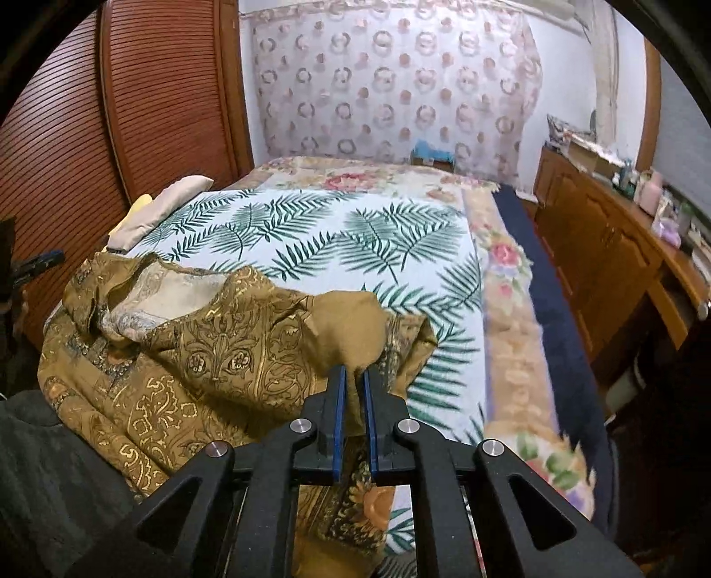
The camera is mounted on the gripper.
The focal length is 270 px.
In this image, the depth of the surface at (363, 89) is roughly 159.3 cm.
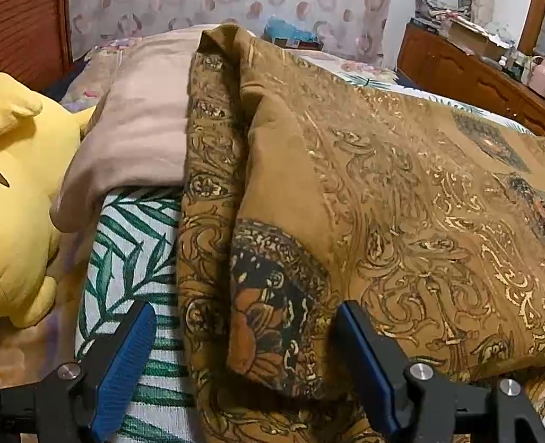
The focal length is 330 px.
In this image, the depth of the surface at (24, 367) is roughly 28.2 cm.
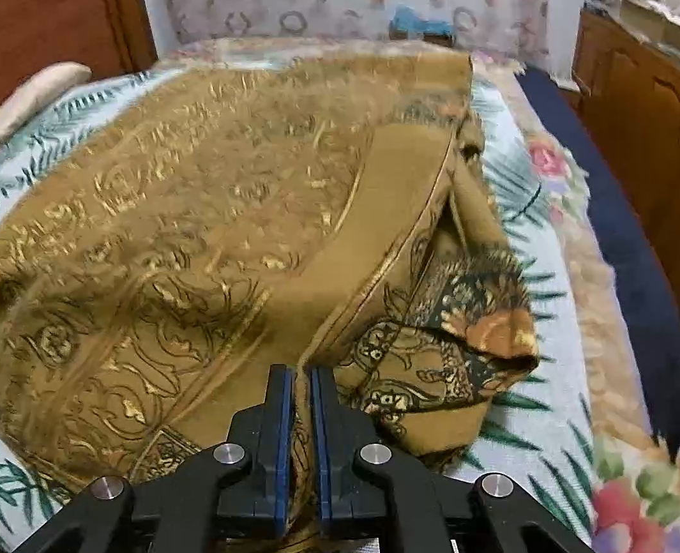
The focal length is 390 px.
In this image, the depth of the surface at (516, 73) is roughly 116.2 cm.
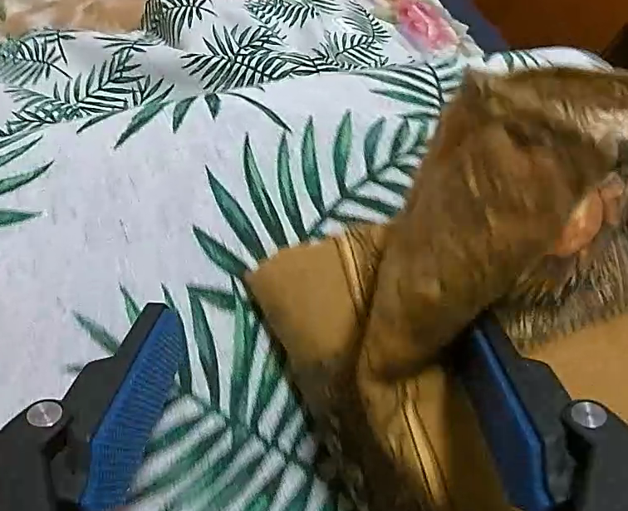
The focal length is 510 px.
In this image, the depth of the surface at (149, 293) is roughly 13.7 cm.
